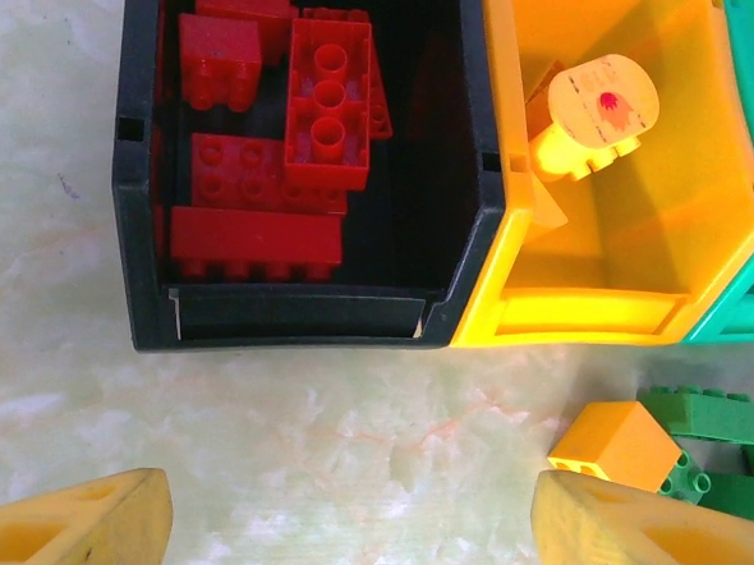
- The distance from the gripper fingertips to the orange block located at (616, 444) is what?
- 6.8 inches
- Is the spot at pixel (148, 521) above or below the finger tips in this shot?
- below
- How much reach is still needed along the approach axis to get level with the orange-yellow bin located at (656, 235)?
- 6.3 inches
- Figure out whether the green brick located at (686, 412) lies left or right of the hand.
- right
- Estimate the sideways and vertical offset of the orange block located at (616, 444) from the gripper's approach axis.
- right 4.6 inches, down 3.4 inches
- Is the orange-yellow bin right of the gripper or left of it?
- right
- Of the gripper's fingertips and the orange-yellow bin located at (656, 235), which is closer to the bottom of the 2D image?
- the gripper's fingertips
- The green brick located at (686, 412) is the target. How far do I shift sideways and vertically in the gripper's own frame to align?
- right 6.2 inches, down 3.4 inches
